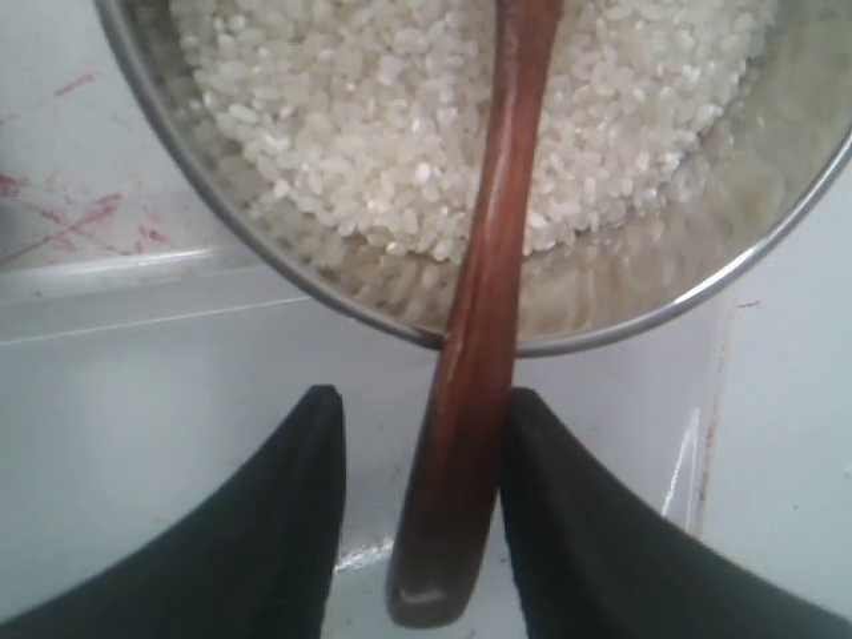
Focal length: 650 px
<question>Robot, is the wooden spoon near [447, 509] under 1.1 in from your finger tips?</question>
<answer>yes</answer>
